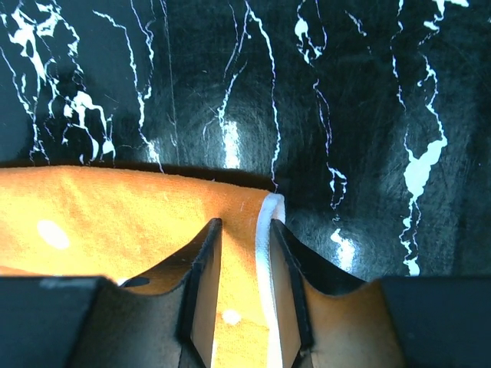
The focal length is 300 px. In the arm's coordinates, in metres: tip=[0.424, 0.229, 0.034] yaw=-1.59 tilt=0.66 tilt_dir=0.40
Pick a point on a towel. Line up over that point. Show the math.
Towel: at (74, 220)
Going straight down, the gripper lands at: (248, 222)
Offset right in the image: about -0.121 m
Offset up in the image: about -0.014 m
Image right, in the arm's axes = (cos(yaw), sin(yaw)) = (cos(-1.59), sin(-1.59)) = (-0.019, -1.000)
Image up, in the arm's axes = (-sin(yaw), cos(yaw)) = (1.000, -0.019)
Move = offset right * image right + offset up * image up = -0.121 * (-0.019, -1.000) + (-0.014) * (1.000, -0.019) = (-0.012, 0.121) m
New position = tip + move = (0.424, 0.229) + (-0.012, 0.121) = (0.412, 0.350) m
Length of the move = sqrt((-0.012)^2 + 0.121^2) = 0.122 m
Lined up to begin with (within 0.02 m)? 0.122 >= 0.02, so no
